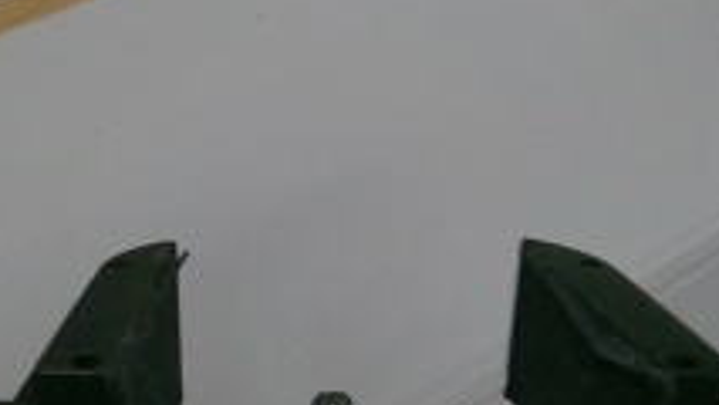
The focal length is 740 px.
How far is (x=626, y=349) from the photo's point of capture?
0.078 m

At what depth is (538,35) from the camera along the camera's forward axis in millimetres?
280

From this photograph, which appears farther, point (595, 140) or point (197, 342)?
point (595, 140)

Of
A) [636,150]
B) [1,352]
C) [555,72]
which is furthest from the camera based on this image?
[555,72]

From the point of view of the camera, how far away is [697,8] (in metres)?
0.289

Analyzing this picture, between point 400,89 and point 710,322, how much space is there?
4.79 inches

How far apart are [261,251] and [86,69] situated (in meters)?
0.117

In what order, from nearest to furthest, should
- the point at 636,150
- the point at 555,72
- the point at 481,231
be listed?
1. the point at 481,231
2. the point at 636,150
3. the point at 555,72

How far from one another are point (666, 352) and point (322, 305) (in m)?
0.129

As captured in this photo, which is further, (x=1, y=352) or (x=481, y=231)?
(x=481, y=231)

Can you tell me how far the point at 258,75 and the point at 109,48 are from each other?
64 mm

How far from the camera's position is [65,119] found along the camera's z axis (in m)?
0.252

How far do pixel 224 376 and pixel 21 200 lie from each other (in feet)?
0.317

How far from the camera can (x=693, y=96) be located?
25.4 centimetres

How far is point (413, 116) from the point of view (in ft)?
0.820

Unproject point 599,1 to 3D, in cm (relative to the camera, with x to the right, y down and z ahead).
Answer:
(8.8, -7.5, 29.4)

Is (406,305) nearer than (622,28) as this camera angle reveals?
Yes

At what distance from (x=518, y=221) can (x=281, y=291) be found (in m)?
0.071

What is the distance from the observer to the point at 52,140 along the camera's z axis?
0.244 metres

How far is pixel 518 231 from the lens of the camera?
0.705 feet

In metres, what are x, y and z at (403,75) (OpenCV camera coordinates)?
(0.014, -0.044, 0.265)

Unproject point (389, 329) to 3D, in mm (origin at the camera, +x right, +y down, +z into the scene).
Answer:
(7, 33, 191)

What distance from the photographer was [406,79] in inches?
10.40
